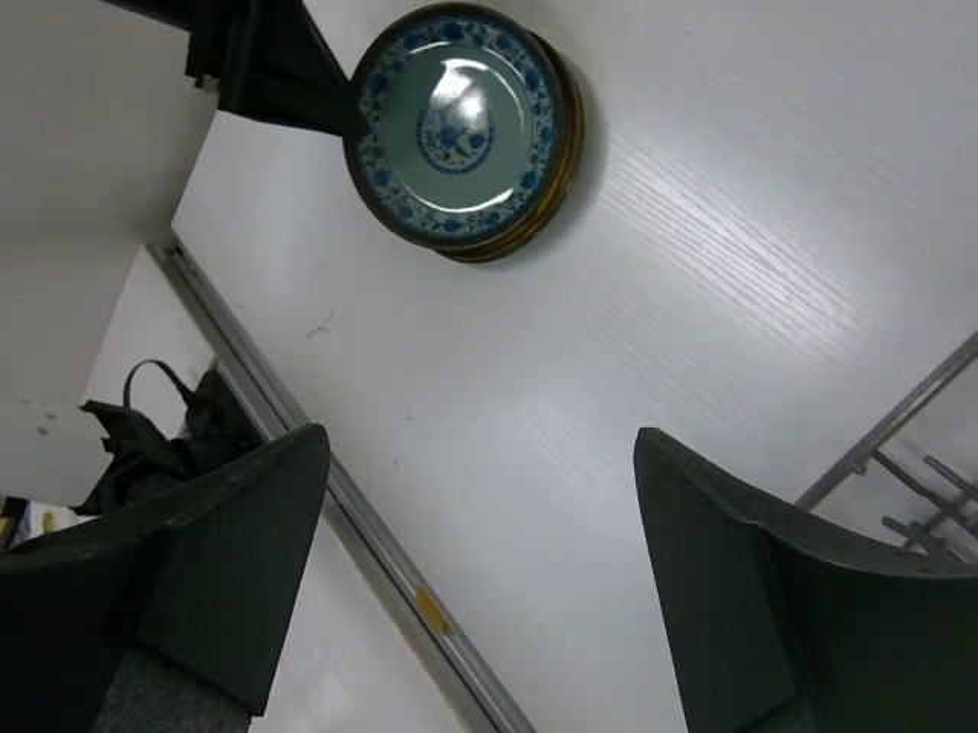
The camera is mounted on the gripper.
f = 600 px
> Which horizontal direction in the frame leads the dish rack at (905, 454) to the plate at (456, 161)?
left
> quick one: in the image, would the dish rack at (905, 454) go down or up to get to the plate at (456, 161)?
up
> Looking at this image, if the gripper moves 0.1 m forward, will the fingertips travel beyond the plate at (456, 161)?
No.
